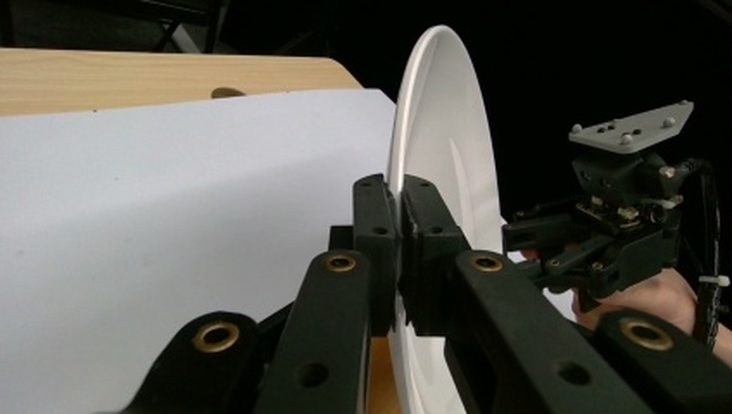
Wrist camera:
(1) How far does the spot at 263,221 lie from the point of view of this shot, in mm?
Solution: 313 millimetres
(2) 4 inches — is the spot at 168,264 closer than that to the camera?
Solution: No
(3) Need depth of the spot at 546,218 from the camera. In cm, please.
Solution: 28.4 centimetres
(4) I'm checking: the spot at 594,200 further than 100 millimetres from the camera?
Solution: Yes
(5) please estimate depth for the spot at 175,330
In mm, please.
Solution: 229 millimetres
